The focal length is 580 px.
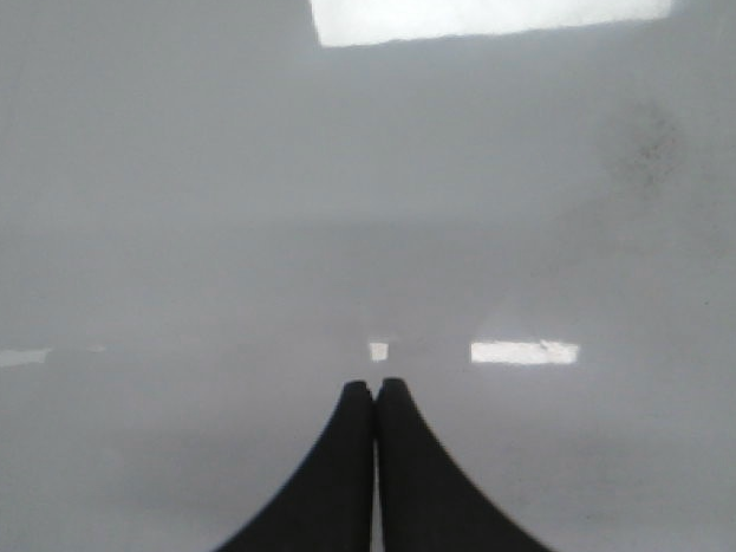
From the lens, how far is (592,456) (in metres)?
0.200

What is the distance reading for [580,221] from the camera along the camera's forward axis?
201 mm

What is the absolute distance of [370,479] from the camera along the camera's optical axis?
8.5cm

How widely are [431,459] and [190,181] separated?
16.8 centimetres

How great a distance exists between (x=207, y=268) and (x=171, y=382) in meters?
0.044

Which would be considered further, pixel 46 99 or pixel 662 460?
pixel 46 99

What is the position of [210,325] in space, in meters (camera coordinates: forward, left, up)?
(0.215, 0.058, -0.018)

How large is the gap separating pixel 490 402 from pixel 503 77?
116 mm

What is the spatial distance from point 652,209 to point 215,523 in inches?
7.45

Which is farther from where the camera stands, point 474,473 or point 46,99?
point 46,99

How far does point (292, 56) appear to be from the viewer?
0.217m

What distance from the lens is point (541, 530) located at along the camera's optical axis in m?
0.198

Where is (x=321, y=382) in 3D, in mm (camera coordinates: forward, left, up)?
(210, 17, -38)

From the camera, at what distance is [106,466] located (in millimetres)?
217

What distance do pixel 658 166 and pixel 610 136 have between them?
1.9 cm

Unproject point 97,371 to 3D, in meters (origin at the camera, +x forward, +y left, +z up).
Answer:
(0.219, 0.101, -0.036)

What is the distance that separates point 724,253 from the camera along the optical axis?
195mm

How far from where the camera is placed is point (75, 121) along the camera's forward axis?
0.740 feet

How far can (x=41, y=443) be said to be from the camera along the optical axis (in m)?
0.219

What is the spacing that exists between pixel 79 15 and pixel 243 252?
0.378 ft
